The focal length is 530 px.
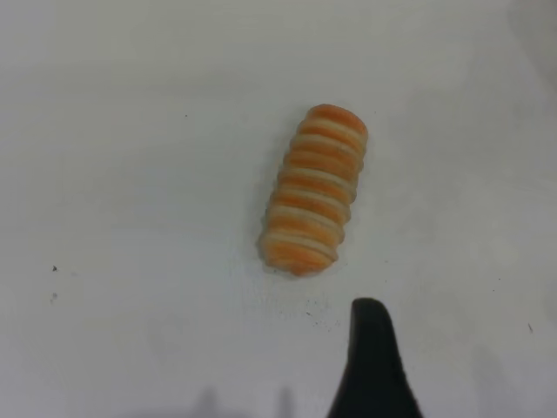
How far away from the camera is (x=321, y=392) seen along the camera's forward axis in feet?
0.290

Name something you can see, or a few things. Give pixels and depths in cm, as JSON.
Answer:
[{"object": "bread", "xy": [315, 187], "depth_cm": 40.8}]

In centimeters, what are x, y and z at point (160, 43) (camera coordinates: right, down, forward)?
(-11.1, -15.5, 48.1)

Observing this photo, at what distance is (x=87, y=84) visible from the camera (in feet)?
1.498

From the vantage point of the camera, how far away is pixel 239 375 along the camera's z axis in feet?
1.277

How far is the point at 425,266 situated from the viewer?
17.29 inches

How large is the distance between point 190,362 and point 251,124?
20.5 centimetres

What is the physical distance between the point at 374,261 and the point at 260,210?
102 millimetres

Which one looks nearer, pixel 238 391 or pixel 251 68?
pixel 238 391

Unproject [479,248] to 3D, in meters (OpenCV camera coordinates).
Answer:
(0.165, 0.028, 0.451)

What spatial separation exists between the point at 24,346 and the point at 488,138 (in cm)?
41.8

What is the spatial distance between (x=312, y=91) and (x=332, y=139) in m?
0.082

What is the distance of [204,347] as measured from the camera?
0.393m

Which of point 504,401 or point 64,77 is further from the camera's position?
point 64,77

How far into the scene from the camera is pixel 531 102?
51.2cm

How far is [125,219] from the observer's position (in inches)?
16.51

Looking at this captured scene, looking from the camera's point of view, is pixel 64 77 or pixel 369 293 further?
pixel 64 77

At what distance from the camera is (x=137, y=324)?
0.393 m
